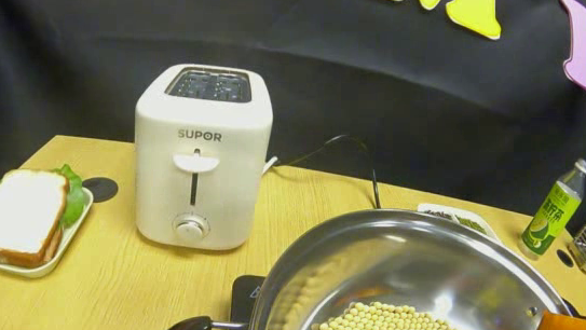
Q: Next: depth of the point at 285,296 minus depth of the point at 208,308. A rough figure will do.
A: -7 centimetres
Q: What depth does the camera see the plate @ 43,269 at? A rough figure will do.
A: 25 centimetres
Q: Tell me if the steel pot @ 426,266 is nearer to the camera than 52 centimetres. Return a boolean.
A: True
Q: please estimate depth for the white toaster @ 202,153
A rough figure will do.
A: 28 centimetres
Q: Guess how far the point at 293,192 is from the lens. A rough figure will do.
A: 50 centimetres
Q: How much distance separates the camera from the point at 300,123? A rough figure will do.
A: 67 centimetres
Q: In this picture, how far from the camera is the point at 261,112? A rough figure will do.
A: 29 centimetres
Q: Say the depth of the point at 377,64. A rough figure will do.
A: 63 centimetres
